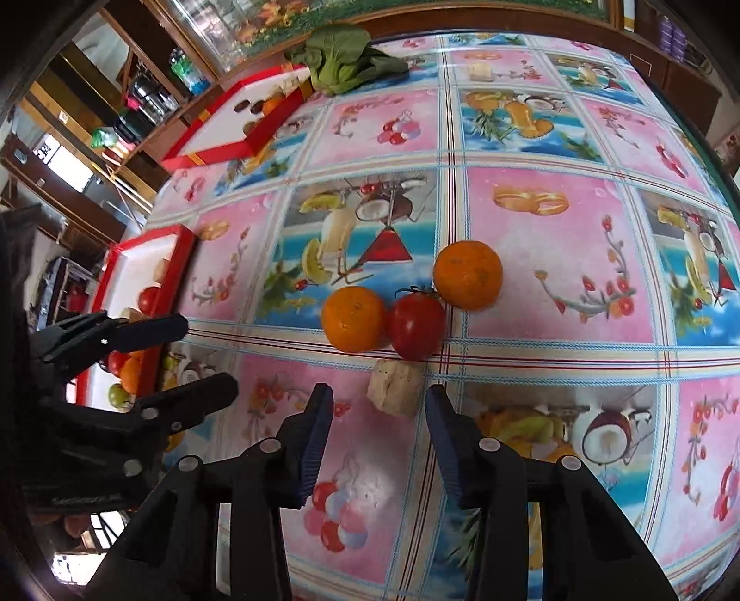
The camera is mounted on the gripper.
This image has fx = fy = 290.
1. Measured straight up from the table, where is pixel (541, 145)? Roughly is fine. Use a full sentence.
Relative to the table, the height of pixel (541, 145) is 0 millimetres.
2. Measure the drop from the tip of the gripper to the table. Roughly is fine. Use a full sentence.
The fingertips are 19 millimetres off the table.
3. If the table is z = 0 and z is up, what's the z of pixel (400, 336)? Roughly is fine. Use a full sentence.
Relative to the table, the height of pixel (400, 336) is 24 millimetres.
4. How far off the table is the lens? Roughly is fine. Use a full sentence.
The camera is 148 millimetres above the table.
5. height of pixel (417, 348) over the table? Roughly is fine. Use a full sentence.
Relative to the table, the height of pixel (417, 348) is 21 millimetres.
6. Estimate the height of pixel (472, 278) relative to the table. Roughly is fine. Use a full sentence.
Relative to the table, the height of pixel (472, 278) is 27 millimetres.
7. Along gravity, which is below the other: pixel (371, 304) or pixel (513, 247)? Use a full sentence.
The one that's lower is pixel (513, 247).
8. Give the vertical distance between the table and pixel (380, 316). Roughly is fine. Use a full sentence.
Relative to the table, the height of pixel (380, 316) is 22 millimetres.
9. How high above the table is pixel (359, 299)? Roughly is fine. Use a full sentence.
Relative to the table, the height of pixel (359, 299) is 26 millimetres.
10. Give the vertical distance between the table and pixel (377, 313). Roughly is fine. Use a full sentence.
Pixel (377, 313) is 24 millimetres above the table.
